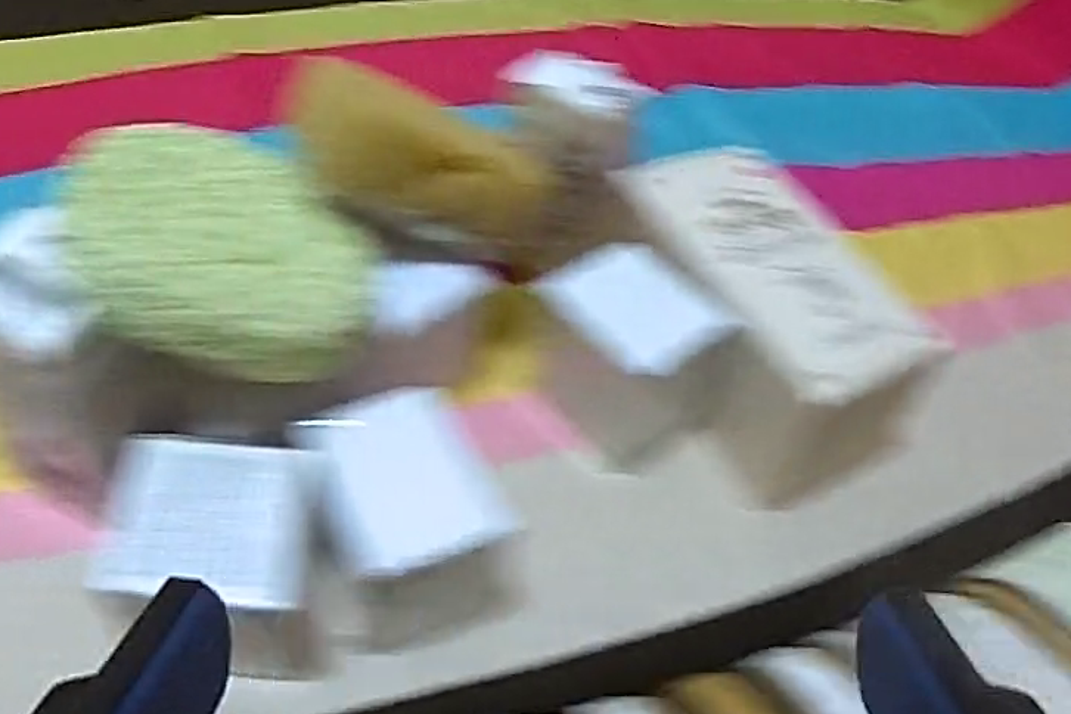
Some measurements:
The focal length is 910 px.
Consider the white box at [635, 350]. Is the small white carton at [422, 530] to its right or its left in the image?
left

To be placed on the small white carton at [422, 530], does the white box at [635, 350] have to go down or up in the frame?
down

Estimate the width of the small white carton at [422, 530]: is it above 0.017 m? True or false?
true

